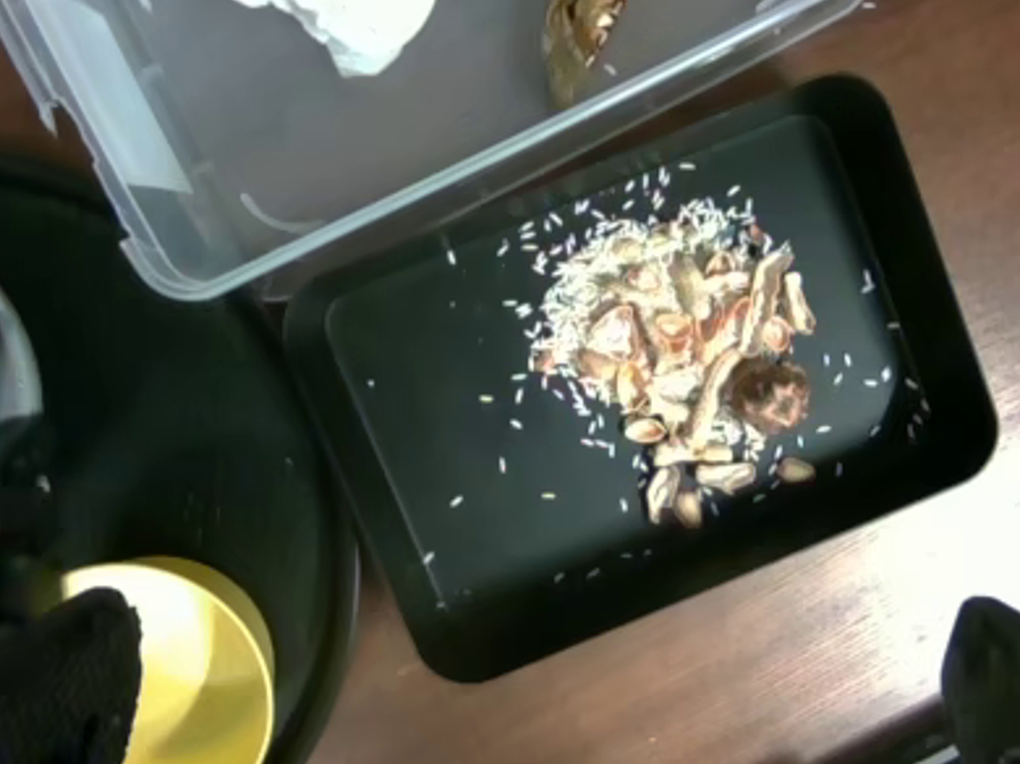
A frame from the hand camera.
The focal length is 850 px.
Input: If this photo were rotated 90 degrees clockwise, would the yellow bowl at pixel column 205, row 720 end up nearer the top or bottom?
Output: top
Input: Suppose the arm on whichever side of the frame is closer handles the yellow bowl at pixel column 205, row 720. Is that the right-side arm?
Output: no
